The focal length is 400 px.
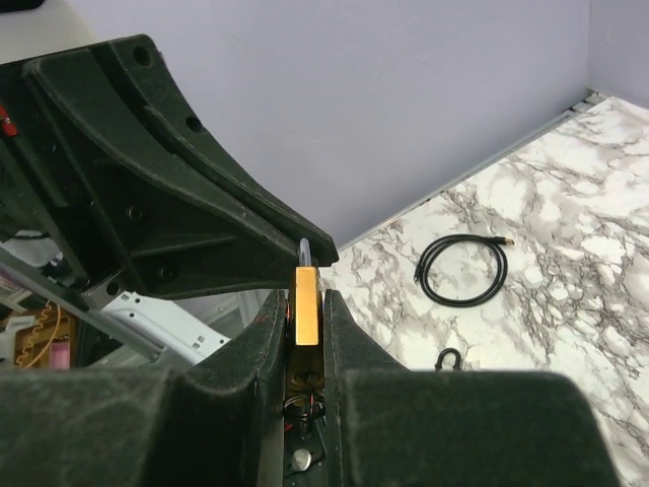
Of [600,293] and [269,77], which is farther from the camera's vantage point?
[269,77]

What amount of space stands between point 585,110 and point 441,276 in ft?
1.49

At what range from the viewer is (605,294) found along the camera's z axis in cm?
53.0

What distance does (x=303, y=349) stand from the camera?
0.11 meters

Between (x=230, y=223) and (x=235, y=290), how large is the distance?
0.03m

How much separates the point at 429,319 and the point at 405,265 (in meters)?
0.12

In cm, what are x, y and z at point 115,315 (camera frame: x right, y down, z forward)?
(-25.1, 8.2, 46.8)

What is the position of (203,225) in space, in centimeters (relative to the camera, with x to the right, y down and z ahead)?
(-4.9, -0.8, 15.6)

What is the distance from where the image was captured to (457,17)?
633 millimetres

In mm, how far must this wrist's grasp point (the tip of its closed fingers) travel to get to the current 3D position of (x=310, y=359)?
37

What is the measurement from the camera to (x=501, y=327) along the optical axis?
22.14 inches

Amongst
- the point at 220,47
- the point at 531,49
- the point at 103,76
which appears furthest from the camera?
the point at 531,49

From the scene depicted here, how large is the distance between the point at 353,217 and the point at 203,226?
0.67m

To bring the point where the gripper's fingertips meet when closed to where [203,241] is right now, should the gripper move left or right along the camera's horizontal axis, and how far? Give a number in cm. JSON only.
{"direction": "left", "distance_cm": 4.3}

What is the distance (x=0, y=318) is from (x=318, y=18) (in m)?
2.64

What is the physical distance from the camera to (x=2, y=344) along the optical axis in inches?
76.33

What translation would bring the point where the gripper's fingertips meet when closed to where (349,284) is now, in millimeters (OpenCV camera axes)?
(46, 51, 581)

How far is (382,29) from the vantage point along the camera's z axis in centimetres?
60.7

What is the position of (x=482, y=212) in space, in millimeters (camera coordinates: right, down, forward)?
(274, -59, 703)

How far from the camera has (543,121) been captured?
2.685 feet

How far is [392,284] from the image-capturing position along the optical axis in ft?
2.26

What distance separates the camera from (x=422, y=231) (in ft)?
2.40

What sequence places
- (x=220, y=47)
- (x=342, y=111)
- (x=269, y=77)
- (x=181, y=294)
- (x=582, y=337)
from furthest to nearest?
(x=342, y=111)
(x=269, y=77)
(x=220, y=47)
(x=582, y=337)
(x=181, y=294)

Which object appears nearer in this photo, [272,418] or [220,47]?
[272,418]

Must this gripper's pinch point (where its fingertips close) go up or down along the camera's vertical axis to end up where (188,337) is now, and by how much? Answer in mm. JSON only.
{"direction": "down", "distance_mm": 96}

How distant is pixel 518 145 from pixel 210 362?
83.3 cm

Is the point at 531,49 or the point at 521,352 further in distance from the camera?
the point at 531,49
